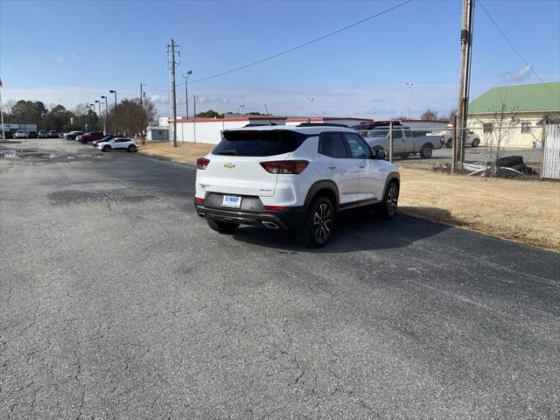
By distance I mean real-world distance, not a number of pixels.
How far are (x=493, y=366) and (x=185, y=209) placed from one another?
748 cm

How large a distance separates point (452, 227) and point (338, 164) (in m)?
3.07

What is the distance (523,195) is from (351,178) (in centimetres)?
658

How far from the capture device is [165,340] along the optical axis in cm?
369

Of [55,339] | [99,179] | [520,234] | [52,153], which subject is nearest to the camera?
[55,339]

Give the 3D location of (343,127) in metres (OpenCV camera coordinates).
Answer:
(1.06, -1.39, 7.47)

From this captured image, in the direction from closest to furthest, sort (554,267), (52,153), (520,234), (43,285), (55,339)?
1. (55,339)
2. (43,285)
3. (554,267)
4. (520,234)
5. (52,153)

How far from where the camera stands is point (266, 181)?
6.00 m

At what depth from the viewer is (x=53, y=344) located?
3.62 metres

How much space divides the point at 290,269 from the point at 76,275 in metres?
2.57

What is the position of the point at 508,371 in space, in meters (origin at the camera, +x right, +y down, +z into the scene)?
(1.69, 1.19, 3.29)

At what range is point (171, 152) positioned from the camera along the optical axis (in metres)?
42.9

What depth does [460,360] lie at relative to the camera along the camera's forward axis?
344 centimetres

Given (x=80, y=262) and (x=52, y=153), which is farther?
(x=52, y=153)

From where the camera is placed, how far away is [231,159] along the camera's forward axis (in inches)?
249

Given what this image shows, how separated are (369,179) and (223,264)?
339 cm

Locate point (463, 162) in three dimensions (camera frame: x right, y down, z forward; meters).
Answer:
(7.06, -1.84, 17.17)

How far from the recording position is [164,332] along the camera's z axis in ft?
12.6

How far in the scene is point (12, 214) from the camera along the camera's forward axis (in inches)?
363

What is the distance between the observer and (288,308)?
436cm

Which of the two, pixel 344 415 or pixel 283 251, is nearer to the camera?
pixel 344 415

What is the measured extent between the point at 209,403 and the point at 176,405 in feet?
0.69
